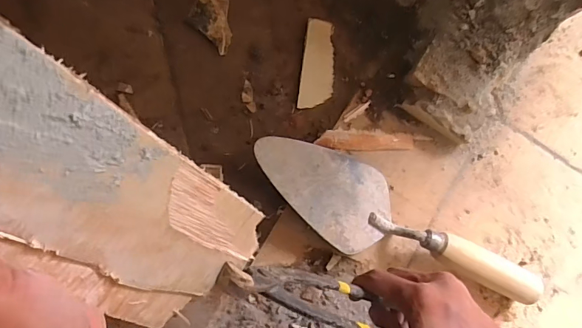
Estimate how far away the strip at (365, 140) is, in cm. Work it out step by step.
Edge pixels: (315, 140), (431, 140)
Real size: about 12.3 cm
Size in pixels = 431 - 315 = 116 px
Focal length: about 420 px
Distance = focal length * real size / size in pixels = 420 * 12.3 / 116 = 44.5 cm
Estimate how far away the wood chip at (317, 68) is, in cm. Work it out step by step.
Edge pixels: (322, 20), (312, 107)
Real size: about 9.3 cm
Size in pixels = sqrt((322 - 312)^2 + (107 - 20)^2) = 88 px
Distance = focal length * real size / size in pixels = 420 * 9.3 / 88 = 44.4 cm
